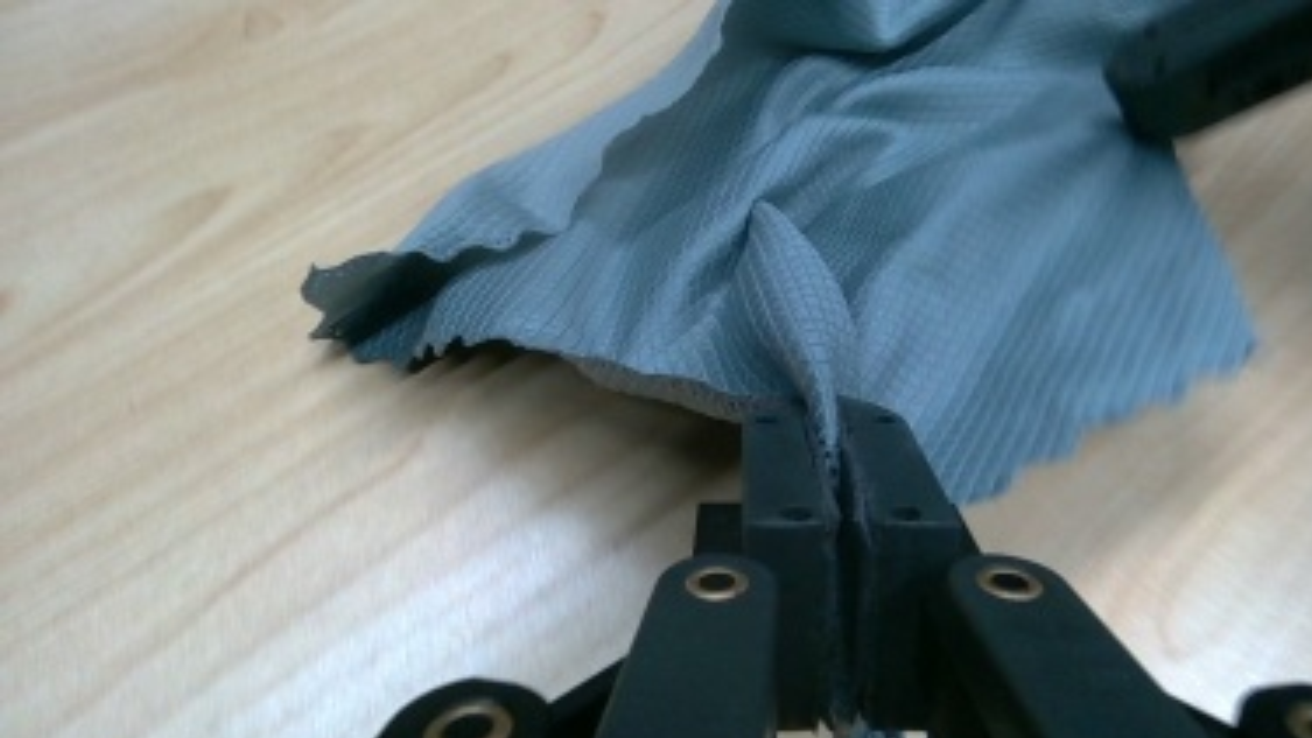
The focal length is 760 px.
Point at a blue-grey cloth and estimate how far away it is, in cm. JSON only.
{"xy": [869, 218], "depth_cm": 16.8}
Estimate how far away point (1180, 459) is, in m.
0.160
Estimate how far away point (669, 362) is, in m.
0.147
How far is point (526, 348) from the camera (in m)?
0.169
